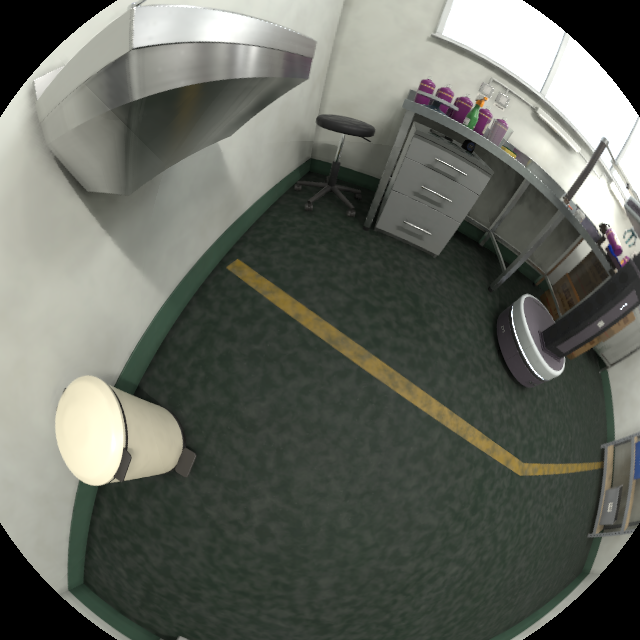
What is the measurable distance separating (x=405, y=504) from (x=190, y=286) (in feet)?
3.845

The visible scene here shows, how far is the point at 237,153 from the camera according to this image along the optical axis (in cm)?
70.3

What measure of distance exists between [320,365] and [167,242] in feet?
2.239

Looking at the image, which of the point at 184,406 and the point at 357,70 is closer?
the point at 184,406

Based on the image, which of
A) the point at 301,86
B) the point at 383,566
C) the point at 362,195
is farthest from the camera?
the point at 362,195

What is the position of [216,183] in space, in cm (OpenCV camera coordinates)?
(-39.0, -51.4, 69.3)

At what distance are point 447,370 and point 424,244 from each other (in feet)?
2.410

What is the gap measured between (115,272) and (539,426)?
2031mm

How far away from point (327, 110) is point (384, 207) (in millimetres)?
895

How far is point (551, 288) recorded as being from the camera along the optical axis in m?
1.228

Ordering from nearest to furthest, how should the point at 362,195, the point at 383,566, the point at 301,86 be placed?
the point at 383,566, the point at 301,86, the point at 362,195

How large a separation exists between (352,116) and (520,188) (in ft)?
4.179

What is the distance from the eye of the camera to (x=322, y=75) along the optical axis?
2.776 ft

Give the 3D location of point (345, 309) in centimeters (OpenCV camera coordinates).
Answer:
(10.7, -4.4, 95.1)

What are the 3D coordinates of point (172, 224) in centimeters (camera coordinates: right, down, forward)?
(-47.4, -30.7, 58.3)

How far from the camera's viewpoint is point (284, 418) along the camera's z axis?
699 millimetres

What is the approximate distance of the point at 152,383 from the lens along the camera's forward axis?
657 mm

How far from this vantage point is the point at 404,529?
21.04 inches

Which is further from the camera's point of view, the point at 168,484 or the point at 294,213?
the point at 294,213

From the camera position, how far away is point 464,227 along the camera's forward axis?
4.870 ft

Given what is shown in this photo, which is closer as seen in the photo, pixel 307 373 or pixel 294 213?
pixel 307 373

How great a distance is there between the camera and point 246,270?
968 millimetres

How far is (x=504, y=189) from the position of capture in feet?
3.542
